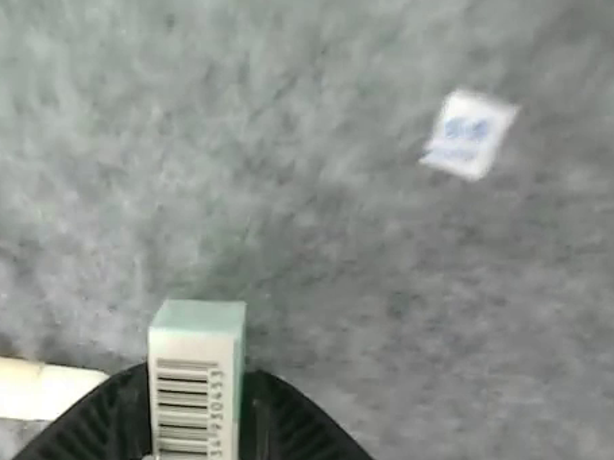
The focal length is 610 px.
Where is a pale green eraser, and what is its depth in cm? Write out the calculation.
Position in the image: (196, 356)
Edges: (153, 453), (238, 456)
Span in pixels = sqrt((238 - 153)^2 + (456 - 453)^2) = 85 px
Physical span: about 1.7 cm
Depth = focal length * physical span / span in pixels = 610 * 1.7 / 85 = 12.2 cm
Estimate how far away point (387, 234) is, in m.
0.13
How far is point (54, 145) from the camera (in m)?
0.13
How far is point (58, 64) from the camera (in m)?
0.12
